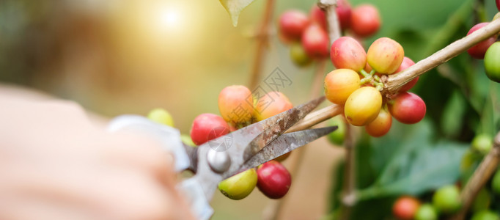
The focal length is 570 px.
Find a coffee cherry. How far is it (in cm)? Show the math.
Location: (207, 128)
Opposite edges: (190, 133), (226, 122)
Size in the image = sqrt((226 - 190)^2 + (133 - 122)^2) = 38 px
Actual size ≈ 1.4 cm
Distance from the camera = focal length * actual size / size in the image = 570 * 1.4 / 38 = 21.0 cm
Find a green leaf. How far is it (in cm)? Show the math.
Location: (417, 166)
Opposite edges: (358, 195), (466, 144)
Size in the image = sqrt((466 - 358)^2 + (195 - 144)^2) = 119 px
Actual size ≈ 7.2 cm
Distance from the camera = focal length * actual size / size in the image = 570 * 7.2 / 119 = 34.5 cm
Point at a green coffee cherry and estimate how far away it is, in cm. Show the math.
Location: (239, 185)
Opposite edges: (222, 193), (256, 177)
Size in the image = sqrt((256 - 222)^2 + (193 - 177)^2) = 38 px
Actual size ≈ 1.5 cm
Distance from the camera = focal length * actual size / size in the image = 570 * 1.5 / 38 = 22.5 cm
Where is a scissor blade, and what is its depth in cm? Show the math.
Location: (245, 146)
Opposite edges: (190, 181), (324, 97)
Size in the image = sqrt((324 - 190)^2 + (181 - 97)^2) = 158 px
Actual size ≈ 6.0 cm
Distance from the camera = focal length * actual size / size in the image = 570 * 6.0 / 158 = 21.6 cm
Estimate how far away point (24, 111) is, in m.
0.193
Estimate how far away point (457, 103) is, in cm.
34.4
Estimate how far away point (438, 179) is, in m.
0.324
